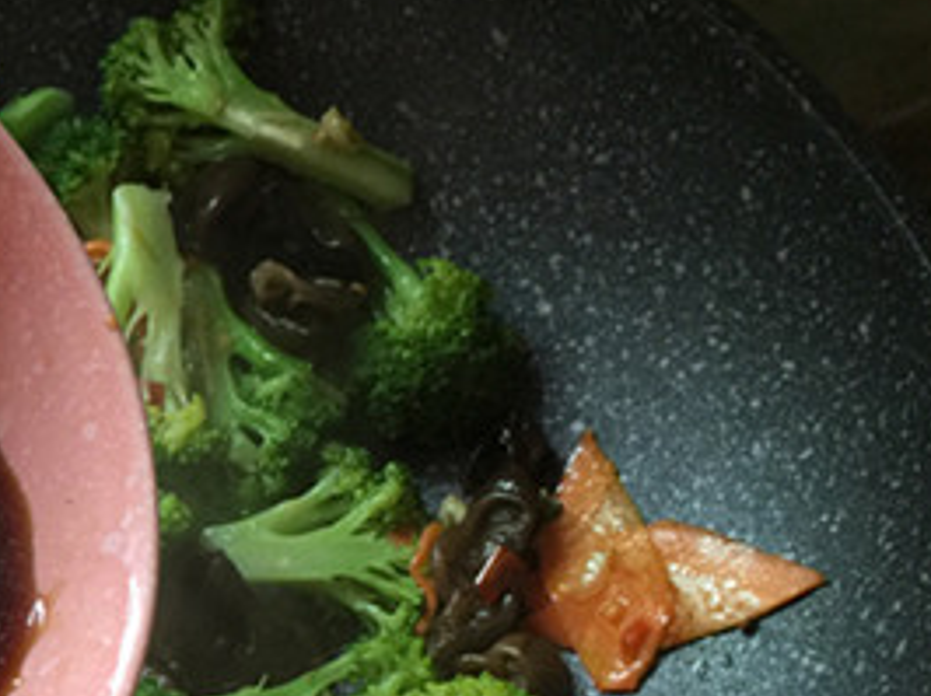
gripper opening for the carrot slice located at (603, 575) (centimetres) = 2
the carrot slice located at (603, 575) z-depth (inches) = 19
